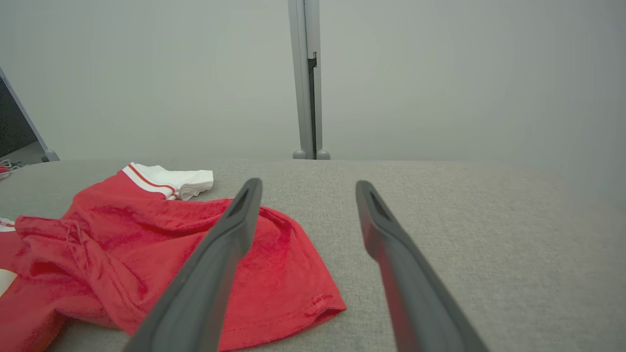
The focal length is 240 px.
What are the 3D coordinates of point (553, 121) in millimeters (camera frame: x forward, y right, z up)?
(546, 581, 125)

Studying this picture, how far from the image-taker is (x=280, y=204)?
0.934 feet

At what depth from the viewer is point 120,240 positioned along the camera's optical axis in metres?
0.226

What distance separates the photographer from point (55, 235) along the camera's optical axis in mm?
198

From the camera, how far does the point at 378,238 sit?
0.266ft

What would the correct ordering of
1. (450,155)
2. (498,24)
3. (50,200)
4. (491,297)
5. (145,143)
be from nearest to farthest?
(491,297) < (50,200) < (498,24) < (450,155) < (145,143)

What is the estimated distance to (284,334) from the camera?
0.157m

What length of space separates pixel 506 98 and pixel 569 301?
528 mm

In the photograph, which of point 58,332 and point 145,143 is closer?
point 58,332

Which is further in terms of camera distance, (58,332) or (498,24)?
(498,24)

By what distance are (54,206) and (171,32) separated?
1.561ft

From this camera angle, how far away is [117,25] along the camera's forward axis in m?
0.585

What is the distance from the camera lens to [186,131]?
71.8 cm

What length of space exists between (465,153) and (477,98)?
5.72 inches

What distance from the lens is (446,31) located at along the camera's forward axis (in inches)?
19.40

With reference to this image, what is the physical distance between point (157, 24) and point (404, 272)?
0.757 metres

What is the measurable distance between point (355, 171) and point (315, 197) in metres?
0.092

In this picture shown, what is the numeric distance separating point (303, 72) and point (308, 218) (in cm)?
44.4

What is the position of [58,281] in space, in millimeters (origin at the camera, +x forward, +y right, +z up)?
(188, -213, -92)

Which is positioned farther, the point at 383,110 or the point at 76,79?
the point at 76,79

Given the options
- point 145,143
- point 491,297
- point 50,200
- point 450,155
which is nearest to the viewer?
point 491,297

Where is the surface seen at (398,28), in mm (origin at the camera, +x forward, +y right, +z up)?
(505, 187, 310)

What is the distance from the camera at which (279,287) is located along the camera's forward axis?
0.609ft
